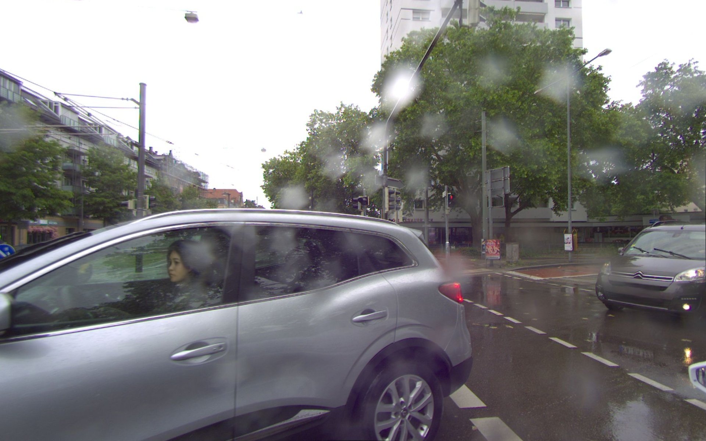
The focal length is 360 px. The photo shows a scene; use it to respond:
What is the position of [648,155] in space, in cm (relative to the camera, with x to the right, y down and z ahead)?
(3550, -793, 4395)

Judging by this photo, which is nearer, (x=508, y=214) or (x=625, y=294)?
(x=625, y=294)

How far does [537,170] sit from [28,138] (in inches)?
1661

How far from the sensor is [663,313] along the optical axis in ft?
19.9

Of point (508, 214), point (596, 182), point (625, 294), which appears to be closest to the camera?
point (625, 294)

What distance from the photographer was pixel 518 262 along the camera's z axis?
1698 centimetres

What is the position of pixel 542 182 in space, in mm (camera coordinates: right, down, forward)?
(12603, -2655, 24373)

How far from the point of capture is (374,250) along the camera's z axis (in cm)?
250

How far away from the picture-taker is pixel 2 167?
104 feet

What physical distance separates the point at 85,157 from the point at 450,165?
50.7 m

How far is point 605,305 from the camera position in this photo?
6.61 meters

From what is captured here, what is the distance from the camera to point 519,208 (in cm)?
4933

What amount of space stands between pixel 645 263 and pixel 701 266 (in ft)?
2.47

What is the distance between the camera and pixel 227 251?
194 cm

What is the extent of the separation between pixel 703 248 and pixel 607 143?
103 feet

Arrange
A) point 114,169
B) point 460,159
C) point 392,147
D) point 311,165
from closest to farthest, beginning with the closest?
1. point 460,159
2. point 392,147
3. point 114,169
4. point 311,165

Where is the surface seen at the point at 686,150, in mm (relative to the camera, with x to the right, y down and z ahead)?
(34499, -7237, 37721)

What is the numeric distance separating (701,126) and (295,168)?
53.2 meters

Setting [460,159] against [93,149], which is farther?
[93,149]

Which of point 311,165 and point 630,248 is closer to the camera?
point 630,248

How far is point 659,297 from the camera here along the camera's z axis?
6135 millimetres

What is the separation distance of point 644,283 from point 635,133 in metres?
35.2

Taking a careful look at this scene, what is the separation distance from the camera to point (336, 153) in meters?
56.7
